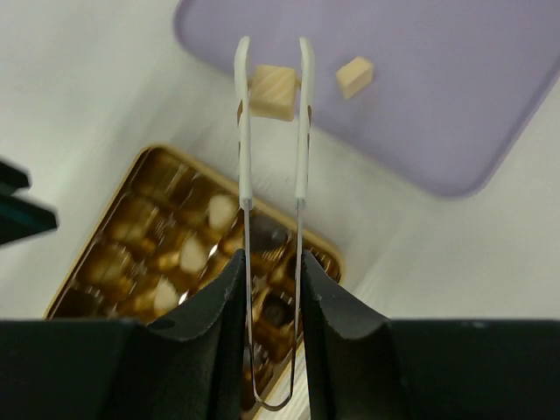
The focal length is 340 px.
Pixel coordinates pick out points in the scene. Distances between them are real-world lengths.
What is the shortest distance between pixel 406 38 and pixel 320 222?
17.2 cm

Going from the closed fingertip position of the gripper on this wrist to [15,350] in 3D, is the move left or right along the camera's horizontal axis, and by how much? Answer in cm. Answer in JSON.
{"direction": "left", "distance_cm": 2.3}

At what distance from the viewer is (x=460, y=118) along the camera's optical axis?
0.276m

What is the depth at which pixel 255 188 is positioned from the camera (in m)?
0.303

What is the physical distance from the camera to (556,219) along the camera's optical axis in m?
0.264

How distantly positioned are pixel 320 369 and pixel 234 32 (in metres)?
0.308

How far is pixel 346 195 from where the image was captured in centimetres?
29.0

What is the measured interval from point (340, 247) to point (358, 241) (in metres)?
0.015

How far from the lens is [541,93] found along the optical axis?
266mm

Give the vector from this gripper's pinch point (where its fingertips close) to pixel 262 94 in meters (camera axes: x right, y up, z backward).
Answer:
(-0.006, 0.077, -0.014)

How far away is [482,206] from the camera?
273 mm

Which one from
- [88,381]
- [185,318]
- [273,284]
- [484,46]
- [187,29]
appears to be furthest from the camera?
[187,29]

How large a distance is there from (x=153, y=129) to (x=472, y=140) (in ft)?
0.912

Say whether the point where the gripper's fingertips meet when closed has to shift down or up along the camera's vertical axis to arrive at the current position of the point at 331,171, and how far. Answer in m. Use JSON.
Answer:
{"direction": "up", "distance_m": 0.054}

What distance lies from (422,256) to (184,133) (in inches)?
9.22

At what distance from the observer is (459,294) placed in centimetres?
27.3

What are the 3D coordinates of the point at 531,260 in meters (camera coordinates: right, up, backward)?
(0.199, -0.039, -0.265)

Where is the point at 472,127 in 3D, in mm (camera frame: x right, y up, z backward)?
(157, 68, -274)

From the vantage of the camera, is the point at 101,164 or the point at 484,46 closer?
the point at 484,46

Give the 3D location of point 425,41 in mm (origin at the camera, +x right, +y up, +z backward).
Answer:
(123, 141, -283)

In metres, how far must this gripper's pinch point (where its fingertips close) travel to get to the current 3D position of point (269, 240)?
0.104

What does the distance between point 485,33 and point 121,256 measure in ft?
1.145

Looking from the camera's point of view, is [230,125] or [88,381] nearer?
[88,381]

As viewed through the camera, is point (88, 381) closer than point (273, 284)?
Yes

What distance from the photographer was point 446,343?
0.109ft

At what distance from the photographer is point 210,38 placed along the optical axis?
1.025 feet

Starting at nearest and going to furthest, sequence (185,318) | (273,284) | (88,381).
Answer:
(88,381) < (185,318) < (273,284)
